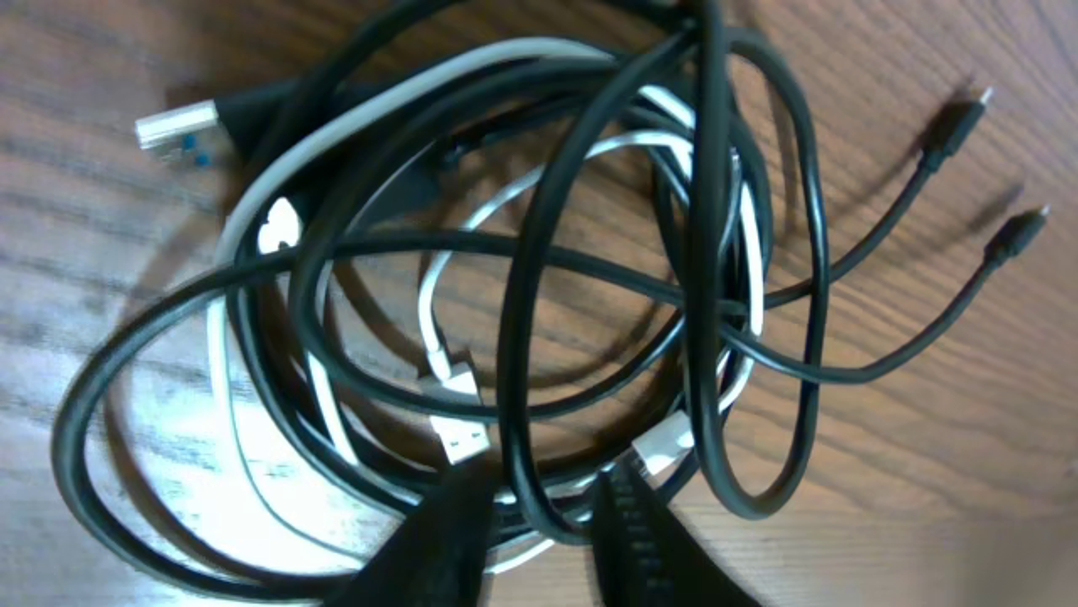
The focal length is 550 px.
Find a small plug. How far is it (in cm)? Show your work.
Pixel: (1016, 235)
Opposite edges: (993, 261), (1036, 210)
Size in the image = √((1036 - 993)² + (261 - 210)²) = 67 px
Real size ≈ 2.4 cm
Distance from the camera = focal length · real size / size in the image = 550 · 2.4 / 67 = 19.7 cm
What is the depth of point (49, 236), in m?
0.10
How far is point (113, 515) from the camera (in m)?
0.12
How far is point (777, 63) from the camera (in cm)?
13.6
